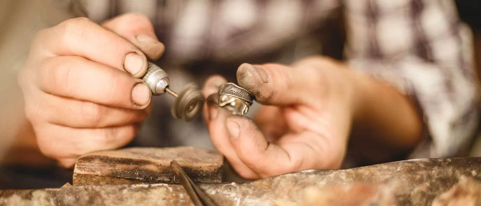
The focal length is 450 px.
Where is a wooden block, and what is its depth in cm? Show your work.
Pixel: (147, 166)
Endpoints: (74, 168), (221, 162)
Size in the image = √((221 − 74)² + (168 − 162)²) = 147 px
True size ≈ 8.2 cm
Distance from the camera = focal length × true size ÷ size in the image = 450 × 8.2 ÷ 147 = 25.1 cm
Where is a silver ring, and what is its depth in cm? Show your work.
Pixel: (235, 98)
Endpoints: (219, 90), (249, 106)
Size in the image = √((249 − 219)² + (106 − 90)²) = 34 px
True size ≈ 2.0 cm
Distance from the camera = focal length × true size ÷ size in the image = 450 × 2.0 ÷ 34 = 26.5 cm
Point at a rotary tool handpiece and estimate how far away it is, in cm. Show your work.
Pixel: (182, 100)
Endpoints: (146, 71), (199, 113)
Size in the image = √((199 − 146)² + (113 − 71)²) = 68 px
True size ≈ 4.1 cm
Distance from the camera = focal length × true size ÷ size in the image = 450 × 4.1 ÷ 68 = 27.1 cm
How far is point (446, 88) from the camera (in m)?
0.404
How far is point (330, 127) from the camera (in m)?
0.294
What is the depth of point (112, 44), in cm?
25.6
